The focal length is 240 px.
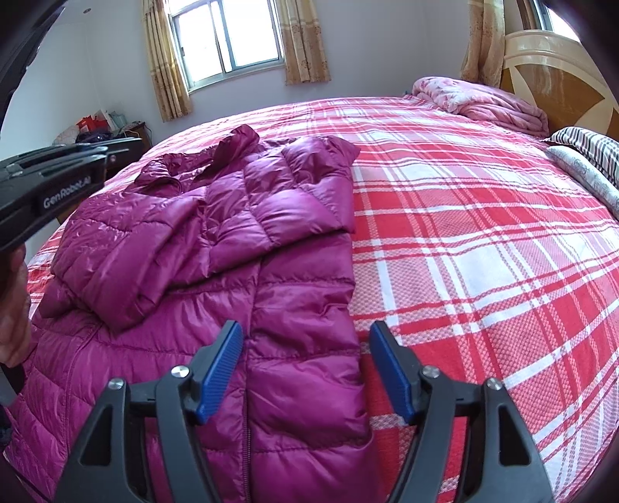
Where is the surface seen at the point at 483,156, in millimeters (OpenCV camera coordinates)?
(314, -185, 289)

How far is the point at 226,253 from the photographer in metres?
0.155

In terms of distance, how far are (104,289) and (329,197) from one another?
0.595 ft

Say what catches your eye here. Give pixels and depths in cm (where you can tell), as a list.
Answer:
- folded pink quilt (483, 101)
- red plaid bed (464, 231): 16.9 cm

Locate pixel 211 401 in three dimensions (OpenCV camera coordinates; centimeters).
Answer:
(-3.1, 4.7, 6.8)

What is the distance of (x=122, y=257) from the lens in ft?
0.449

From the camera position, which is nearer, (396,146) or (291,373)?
(291,373)

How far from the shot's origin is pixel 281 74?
1551 millimetres

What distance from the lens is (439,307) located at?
123mm

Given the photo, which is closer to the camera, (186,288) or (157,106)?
(186,288)

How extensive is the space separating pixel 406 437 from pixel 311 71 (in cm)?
210.1

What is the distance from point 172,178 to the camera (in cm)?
30.6

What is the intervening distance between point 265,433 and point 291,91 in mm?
2218

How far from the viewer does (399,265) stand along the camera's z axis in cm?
15.4

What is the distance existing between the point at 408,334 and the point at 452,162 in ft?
0.966

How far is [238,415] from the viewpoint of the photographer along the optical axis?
8.7 cm

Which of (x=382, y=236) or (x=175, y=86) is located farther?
(x=175, y=86)

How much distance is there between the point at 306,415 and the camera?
83mm
